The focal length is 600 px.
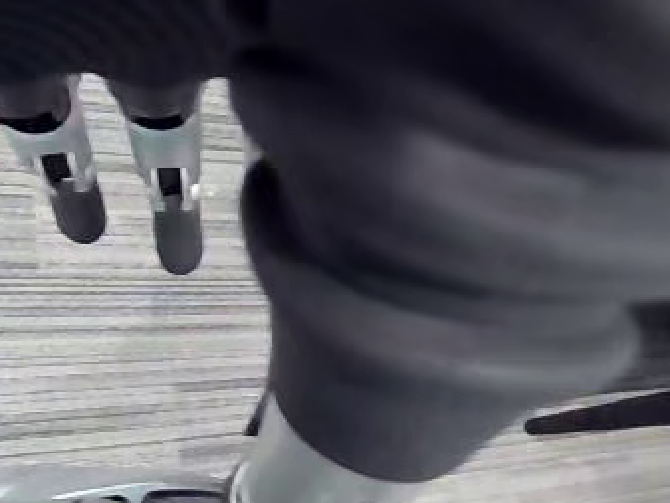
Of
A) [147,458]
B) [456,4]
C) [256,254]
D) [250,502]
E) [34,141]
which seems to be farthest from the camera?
[147,458]

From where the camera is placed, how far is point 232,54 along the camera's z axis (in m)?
0.061

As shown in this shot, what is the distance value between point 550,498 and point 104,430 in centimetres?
60.1

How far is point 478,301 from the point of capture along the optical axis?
0.067 metres

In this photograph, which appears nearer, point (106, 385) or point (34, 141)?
point (34, 141)

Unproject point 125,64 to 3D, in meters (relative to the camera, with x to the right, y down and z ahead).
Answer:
(-0.029, -0.026, 0.086)

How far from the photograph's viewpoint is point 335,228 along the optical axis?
0.063m

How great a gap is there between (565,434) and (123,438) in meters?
0.617

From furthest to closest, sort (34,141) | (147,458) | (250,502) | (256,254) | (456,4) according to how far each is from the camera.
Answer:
(147,458) → (34,141) → (250,502) → (256,254) → (456,4)

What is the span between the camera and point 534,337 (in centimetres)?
7.1

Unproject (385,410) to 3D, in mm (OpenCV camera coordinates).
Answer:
(6, 21, 77)

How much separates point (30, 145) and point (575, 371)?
0.430ft

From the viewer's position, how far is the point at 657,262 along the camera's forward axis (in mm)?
68

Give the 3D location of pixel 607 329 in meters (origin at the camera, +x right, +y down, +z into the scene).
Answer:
(0.030, 0.009, 0.073)

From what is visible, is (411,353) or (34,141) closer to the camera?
(411,353)

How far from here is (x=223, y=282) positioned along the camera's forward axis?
2.081ft

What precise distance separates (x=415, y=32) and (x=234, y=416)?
1.904 feet

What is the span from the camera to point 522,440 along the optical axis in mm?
818

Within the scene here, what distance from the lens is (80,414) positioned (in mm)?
511

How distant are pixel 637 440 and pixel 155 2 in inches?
39.98

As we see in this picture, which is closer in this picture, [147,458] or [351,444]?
[351,444]

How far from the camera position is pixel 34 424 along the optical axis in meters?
0.481

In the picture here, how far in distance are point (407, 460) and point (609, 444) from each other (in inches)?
36.54
